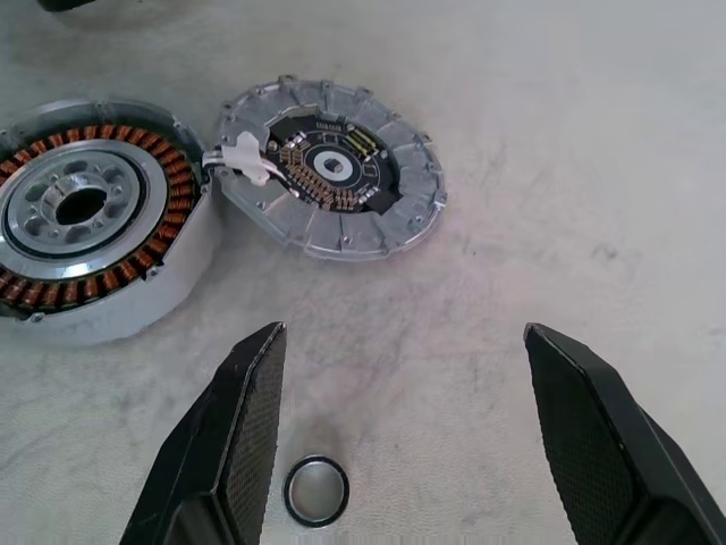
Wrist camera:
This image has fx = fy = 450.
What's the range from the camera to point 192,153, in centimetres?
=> 16.9cm.
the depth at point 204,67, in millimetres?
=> 225mm.
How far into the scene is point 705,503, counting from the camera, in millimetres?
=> 59mm.
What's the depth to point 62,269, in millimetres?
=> 140mm.
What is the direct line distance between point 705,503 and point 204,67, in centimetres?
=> 24.7cm.
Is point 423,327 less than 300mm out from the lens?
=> Yes.
